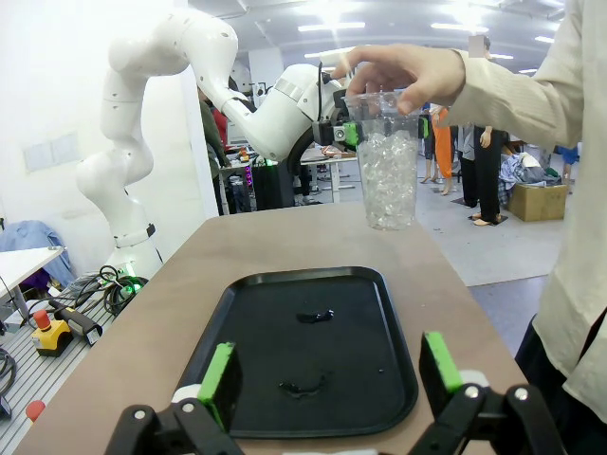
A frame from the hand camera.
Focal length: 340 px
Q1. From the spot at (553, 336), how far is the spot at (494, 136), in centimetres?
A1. 301.2 centimetres.

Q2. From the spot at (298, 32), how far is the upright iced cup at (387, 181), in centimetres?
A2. 527.4 centimetres.

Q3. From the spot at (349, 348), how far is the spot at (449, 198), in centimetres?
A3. 388.7 centimetres.

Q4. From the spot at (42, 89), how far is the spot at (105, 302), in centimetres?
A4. 195.3 centimetres.

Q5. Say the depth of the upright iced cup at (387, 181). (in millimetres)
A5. 358 millimetres.

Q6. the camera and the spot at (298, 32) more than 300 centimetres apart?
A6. Yes.

